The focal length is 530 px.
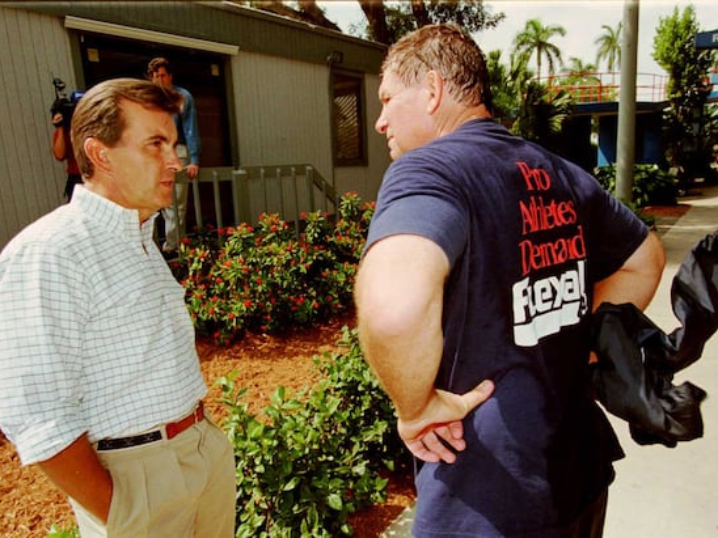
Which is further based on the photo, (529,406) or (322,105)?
(322,105)

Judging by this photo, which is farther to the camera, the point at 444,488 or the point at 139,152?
the point at 139,152

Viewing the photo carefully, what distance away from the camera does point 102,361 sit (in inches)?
60.1

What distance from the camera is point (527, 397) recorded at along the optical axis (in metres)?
1.33

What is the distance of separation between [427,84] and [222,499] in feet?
5.02

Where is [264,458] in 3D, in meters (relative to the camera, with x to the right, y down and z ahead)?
(-0.41, 0.83, 2.32)

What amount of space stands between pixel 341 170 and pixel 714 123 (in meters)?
18.9

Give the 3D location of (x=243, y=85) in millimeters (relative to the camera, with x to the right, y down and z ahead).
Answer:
(-1925, -3047, 8871)

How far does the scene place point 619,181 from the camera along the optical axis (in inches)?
405

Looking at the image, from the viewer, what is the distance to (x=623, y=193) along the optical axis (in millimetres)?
10231

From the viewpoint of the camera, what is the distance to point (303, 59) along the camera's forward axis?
997cm

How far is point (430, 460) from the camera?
131cm

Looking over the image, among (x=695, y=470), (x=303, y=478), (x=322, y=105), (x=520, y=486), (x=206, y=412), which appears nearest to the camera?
(x=520, y=486)

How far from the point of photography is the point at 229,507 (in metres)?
1.92

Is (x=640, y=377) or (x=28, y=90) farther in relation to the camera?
(x=28, y=90)

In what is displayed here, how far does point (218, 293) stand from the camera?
5.08 metres

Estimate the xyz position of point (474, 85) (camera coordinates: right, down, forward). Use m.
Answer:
(0.31, -0.49, 1.42)

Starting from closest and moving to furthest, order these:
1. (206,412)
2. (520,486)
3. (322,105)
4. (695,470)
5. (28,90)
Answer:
(520,486) → (206,412) → (695,470) → (28,90) → (322,105)

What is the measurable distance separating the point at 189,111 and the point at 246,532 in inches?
203

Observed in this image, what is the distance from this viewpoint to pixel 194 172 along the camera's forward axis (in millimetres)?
6101

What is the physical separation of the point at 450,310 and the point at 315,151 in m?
9.65

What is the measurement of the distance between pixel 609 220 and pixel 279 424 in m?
1.68

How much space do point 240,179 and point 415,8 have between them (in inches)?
560
